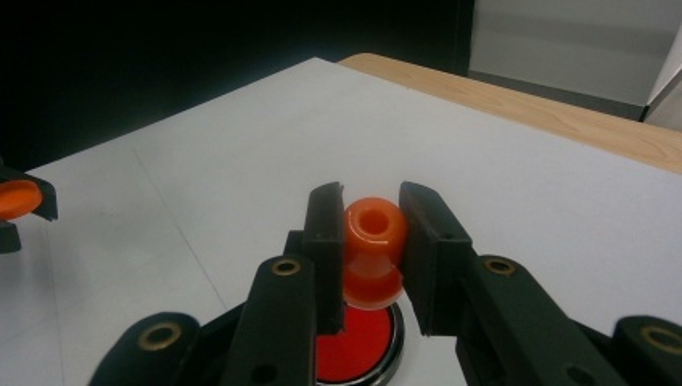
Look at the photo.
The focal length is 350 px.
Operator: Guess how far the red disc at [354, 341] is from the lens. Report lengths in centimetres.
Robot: 17.6
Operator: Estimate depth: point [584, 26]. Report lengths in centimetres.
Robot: 129.2
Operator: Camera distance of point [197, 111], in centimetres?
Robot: 45.0
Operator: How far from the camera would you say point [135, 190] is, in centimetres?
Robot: 33.4
